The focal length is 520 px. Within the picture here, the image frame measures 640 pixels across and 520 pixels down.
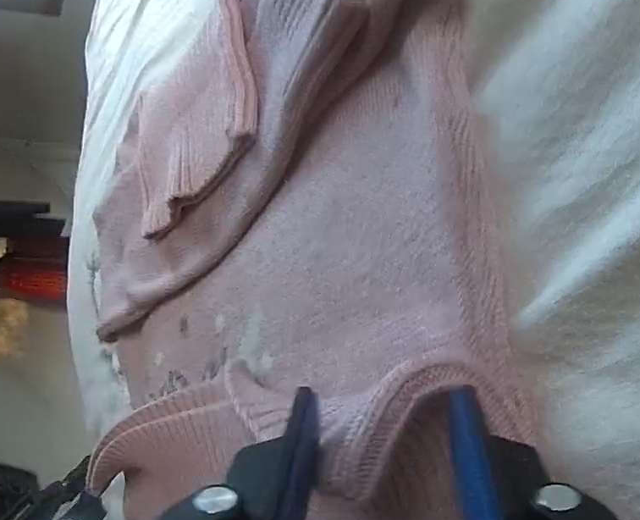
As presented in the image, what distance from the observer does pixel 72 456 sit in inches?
84.70

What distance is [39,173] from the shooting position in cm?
246.1

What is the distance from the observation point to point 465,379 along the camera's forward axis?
5.00 inches

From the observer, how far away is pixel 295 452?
10.1 cm

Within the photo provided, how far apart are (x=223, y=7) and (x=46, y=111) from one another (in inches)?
97.86

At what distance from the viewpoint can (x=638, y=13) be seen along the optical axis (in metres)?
0.094

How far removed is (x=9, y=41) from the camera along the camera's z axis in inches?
73.54

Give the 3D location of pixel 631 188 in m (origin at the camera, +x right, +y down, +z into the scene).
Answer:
(0.070, -0.017, 0.102)

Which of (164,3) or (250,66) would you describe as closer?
(250,66)

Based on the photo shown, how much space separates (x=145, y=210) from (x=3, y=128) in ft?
8.318

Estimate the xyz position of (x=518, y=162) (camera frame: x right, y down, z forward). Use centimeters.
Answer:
(5.4, -2.7, 13.3)

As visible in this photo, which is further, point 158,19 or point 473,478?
point 158,19

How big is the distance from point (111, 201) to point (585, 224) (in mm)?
447

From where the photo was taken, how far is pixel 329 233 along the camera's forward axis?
220mm

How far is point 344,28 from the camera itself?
0.602ft

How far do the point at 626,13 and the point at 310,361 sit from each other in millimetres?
186

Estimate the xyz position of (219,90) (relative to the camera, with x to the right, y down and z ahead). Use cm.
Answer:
(-6.6, -10.8, 31.6)

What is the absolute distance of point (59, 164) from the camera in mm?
2562

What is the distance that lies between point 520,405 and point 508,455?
41 millimetres

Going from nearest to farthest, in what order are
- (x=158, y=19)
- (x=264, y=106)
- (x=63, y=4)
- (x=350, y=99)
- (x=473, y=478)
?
(x=473, y=478) < (x=350, y=99) < (x=264, y=106) < (x=158, y=19) < (x=63, y=4)

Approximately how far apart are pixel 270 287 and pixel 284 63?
114 millimetres

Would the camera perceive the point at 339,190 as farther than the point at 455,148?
Yes

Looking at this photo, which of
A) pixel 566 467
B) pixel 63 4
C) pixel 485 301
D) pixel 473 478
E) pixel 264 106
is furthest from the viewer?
pixel 63 4
